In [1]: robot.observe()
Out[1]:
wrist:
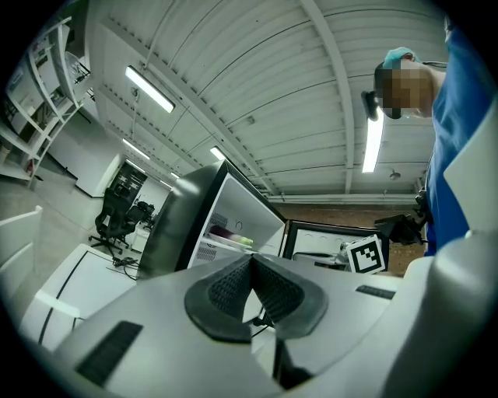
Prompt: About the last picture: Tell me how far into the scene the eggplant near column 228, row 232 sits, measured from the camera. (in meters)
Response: It's 0.37m away.

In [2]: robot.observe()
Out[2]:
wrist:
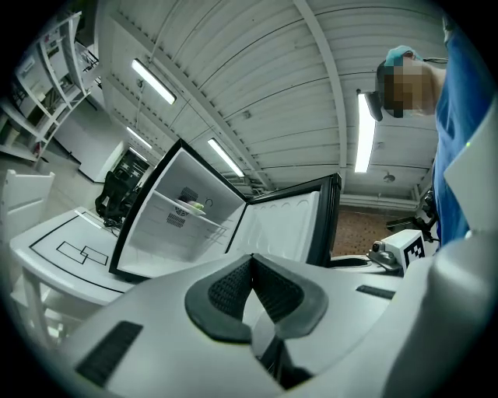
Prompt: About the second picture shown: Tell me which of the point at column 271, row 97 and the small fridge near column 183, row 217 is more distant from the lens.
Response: The point at column 271, row 97, by depth.

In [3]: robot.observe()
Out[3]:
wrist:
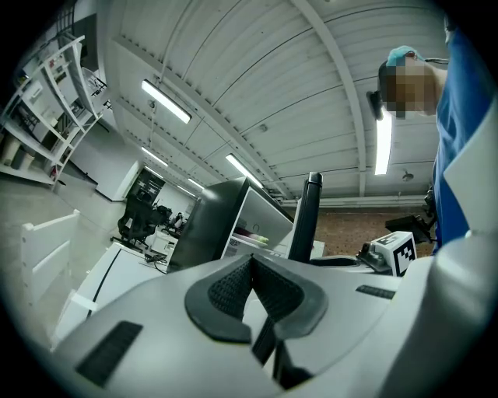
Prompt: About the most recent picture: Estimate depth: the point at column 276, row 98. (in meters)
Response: Roughly 1.35m.

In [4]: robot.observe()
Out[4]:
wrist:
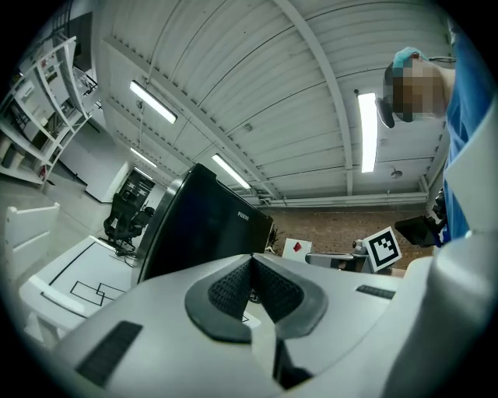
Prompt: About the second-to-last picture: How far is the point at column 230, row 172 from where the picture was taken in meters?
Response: I'd estimate 3.68m.

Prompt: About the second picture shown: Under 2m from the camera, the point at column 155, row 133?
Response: no

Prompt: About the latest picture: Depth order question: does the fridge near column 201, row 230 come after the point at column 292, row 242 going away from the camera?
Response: no

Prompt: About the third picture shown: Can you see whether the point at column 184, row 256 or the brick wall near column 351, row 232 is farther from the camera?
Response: The brick wall near column 351, row 232, it's more distant.

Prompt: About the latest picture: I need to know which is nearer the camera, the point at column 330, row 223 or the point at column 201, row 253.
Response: It's the point at column 201, row 253.

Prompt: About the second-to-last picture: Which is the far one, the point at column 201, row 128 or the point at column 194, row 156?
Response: The point at column 194, row 156 is the more distant one.

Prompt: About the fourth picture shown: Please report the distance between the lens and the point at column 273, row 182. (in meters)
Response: Roughly 3.12m from the viewpoint.

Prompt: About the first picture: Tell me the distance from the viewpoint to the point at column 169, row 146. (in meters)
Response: It's about 2.86m away.

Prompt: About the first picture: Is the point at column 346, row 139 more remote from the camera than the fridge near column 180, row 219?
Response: yes

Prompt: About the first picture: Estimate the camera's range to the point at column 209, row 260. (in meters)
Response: Depth: 0.44m.

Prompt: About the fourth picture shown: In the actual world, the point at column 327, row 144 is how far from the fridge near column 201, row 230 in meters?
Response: About 2.18m, straight-line.

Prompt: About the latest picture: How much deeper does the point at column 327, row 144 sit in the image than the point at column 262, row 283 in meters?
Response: By about 1.56m.

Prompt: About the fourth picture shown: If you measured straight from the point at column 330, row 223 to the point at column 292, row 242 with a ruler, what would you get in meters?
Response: 1.10m

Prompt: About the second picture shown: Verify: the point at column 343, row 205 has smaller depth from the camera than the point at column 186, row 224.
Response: no

